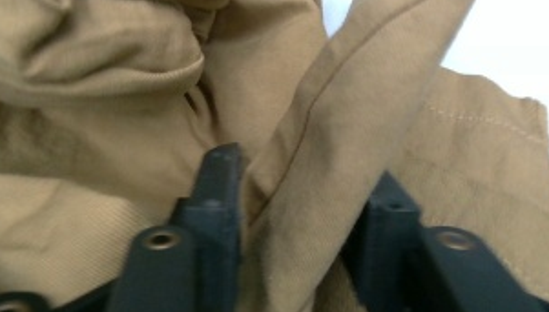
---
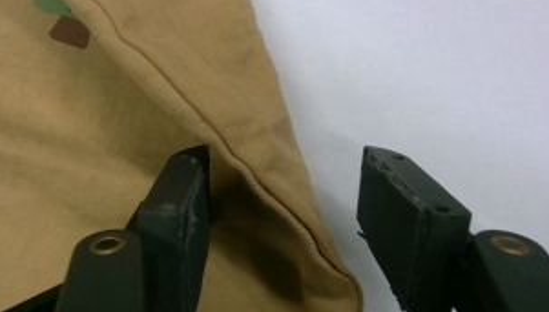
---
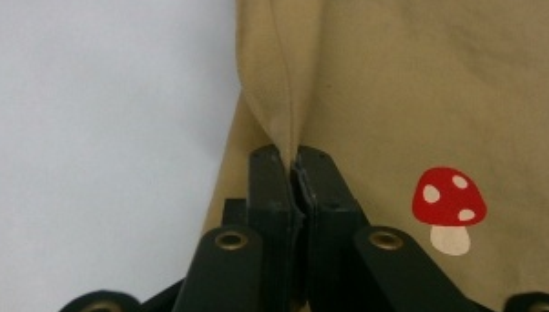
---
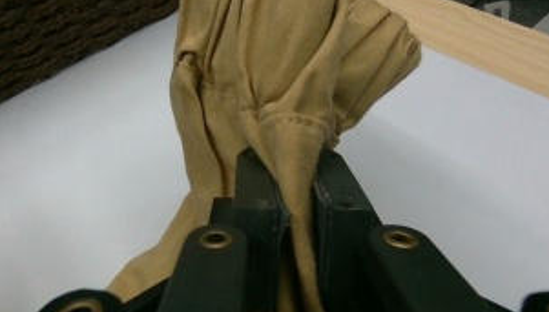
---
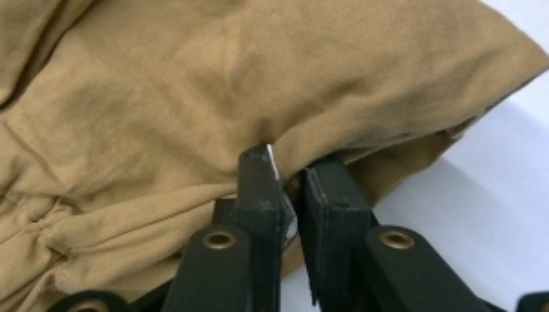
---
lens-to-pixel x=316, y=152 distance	4 inches
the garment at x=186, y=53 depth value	4 inches
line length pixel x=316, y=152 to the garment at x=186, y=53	2 inches
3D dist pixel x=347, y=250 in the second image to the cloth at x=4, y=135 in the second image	4 inches
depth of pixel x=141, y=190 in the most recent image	5 inches
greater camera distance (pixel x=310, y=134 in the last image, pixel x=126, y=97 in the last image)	pixel x=126, y=97 in the last image
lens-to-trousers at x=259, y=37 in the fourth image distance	4 inches
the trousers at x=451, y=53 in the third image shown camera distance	6 inches
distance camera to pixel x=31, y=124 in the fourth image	10 inches
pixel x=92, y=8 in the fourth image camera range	11 inches
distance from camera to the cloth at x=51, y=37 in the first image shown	3 inches
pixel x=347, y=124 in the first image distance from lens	3 inches
